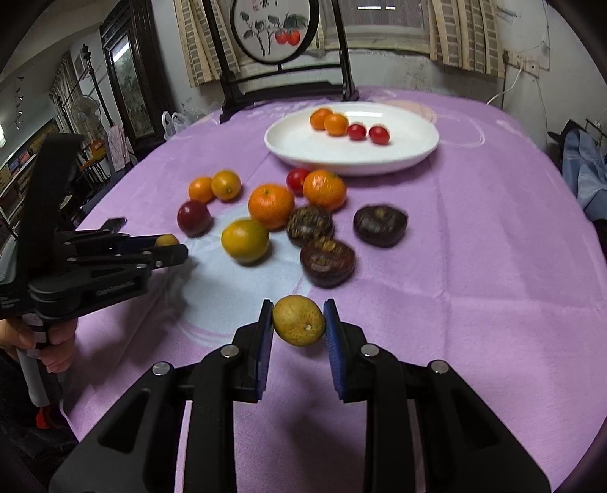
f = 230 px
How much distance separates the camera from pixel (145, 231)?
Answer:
270 mm
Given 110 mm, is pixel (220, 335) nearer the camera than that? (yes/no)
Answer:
no
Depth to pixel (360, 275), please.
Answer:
173 mm
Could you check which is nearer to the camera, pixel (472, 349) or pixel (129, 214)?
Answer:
pixel (472, 349)
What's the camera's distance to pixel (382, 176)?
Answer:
254 mm
